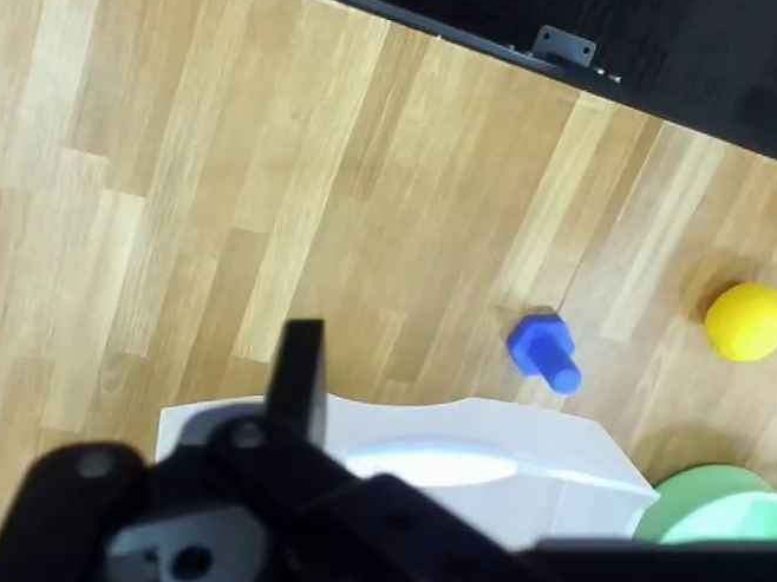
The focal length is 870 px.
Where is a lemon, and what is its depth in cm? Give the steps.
Pixel: (748, 324)
Opposite edges: (746, 282), (746, 361)
Apparent span = 361 - 282 = 79 px
Actual span ≈ 5.7 cm
Distance = focal length × actual span / apparent span = 870 × 5.7 / 79 = 62.8 cm
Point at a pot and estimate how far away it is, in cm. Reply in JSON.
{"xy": [700, 501], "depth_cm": 67.3}
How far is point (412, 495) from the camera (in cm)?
9.5
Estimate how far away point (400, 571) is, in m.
0.083
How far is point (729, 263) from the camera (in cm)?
64.7
